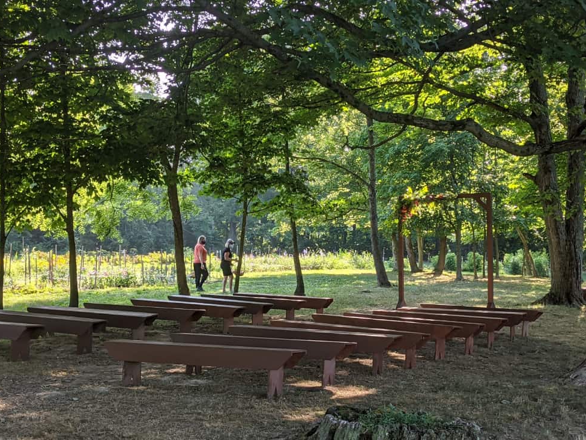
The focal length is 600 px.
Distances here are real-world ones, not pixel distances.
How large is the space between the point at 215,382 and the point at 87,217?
1665 centimetres

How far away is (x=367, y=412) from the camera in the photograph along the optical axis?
404 cm

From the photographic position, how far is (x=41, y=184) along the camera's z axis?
10819mm

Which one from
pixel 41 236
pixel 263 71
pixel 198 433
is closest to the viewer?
pixel 198 433

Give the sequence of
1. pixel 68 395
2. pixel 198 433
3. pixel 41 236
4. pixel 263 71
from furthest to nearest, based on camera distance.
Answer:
pixel 41 236 > pixel 263 71 > pixel 68 395 > pixel 198 433

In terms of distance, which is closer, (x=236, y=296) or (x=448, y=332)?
(x=448, y=332)

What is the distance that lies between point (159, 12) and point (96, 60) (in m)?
1.41

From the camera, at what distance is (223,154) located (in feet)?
46.5

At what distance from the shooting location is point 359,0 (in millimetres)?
4703

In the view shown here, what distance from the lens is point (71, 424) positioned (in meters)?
4.82

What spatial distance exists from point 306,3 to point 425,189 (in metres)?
6.15

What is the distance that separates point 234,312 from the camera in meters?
9.23

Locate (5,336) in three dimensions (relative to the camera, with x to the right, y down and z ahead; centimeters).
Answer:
(-343, 140, 736)

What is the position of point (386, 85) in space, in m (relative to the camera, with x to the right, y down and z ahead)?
(1.67, -2.41, 10.75)

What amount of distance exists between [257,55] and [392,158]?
48.5ft

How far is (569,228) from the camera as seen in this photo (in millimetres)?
14134

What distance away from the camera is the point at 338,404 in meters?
5.59

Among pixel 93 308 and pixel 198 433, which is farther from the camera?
pixel 93 308

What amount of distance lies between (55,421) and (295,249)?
40.5 ft

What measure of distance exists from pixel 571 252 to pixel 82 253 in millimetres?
15769

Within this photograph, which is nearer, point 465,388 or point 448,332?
point 465,388

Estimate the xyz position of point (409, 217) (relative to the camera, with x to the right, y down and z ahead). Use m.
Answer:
(2.51, -0.06, 12.96)

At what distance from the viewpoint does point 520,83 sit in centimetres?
1468
